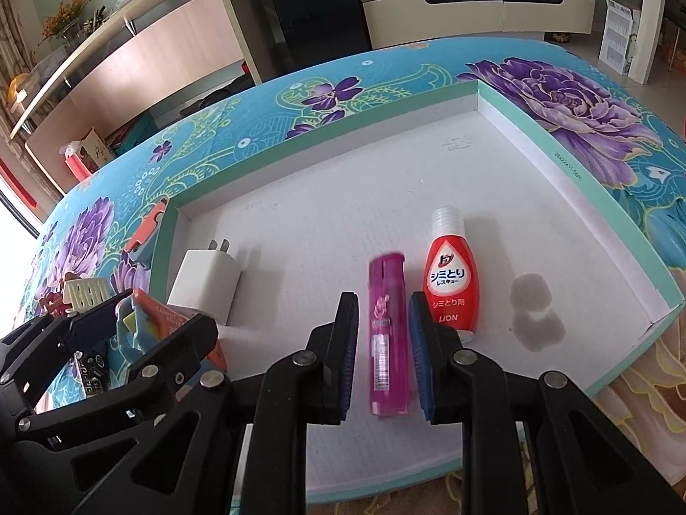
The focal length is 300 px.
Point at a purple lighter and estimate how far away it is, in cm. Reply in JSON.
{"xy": [388, 348], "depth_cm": 12.4}
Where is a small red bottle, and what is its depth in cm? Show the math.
Position in the image: (451, 284)
Edge pixels: (424, 274), (477, 274)
Span in the image = 477 - 424 = 53 px
Actual span ~ 2.6 cm
Distance = focal length * actual span / span in the image = 300 * 2.6 / 53 = 14.7 cm
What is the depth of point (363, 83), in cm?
30.8
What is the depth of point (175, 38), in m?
0.945
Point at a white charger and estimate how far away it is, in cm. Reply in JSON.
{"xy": [206, 281], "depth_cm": 15.7}
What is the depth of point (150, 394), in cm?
6.3
